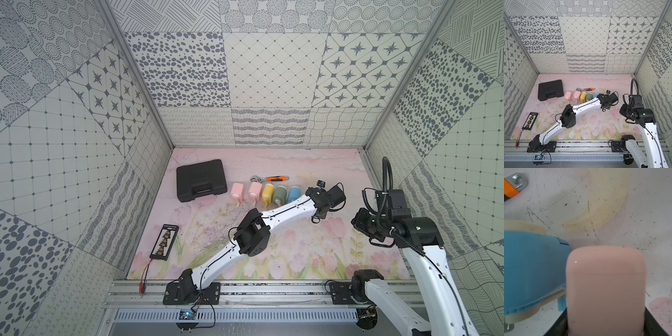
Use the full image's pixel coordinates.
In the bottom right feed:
Input: whats closer to the camera point <524, 310> or point <656, 217>
(A) point <656, 217>
(B) point <524, 310>
Output: (B) point <524, 310>
Input: Which of point <551, 224> and point <666, 304> is at the greater distance from the camera?
(A) point <666, 304>
(B) point <551, 224>
Output: (B) point <551, 224>
Input: How far from the camera would you say point <550, 254> is?
(A) 6.1 cm
(B) 10.6 cm
(C) 18.4 cm
Output: (B) 10.6 cm
Input: What depth does the camera see point <581, 182> at?
(A) 15.5 cm
(B) 29.2 cm
Output: (A) 15.5 cm
Input: I need to know if point <669, 180> is closer than 23 cm to the camera.
(A) Yes
(B) No
Output: (A) Yes
Input: Could you tell me how far apart point <581, 182> and point <656, 217> really are?
(A) 2.6 cm
(B) 4.4 cm
(C) 7.6 cm
(D) 13.0 cm
Output: (D) 13.0 cm
